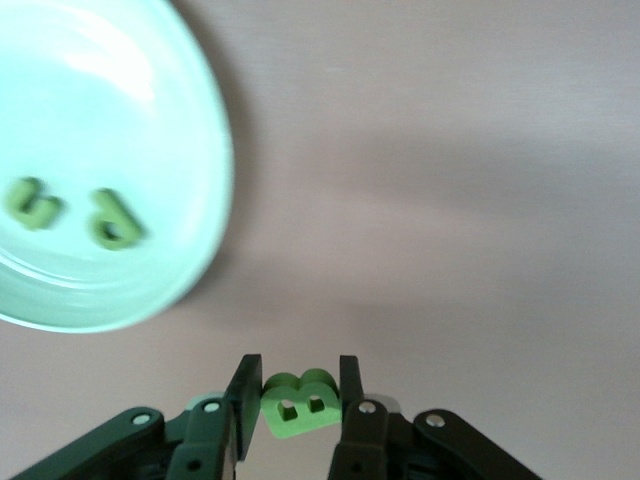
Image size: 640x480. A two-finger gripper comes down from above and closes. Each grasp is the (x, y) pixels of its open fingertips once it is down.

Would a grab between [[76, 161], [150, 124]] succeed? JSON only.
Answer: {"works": false, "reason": "misses"}

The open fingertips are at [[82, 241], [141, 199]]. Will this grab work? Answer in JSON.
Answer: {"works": true}

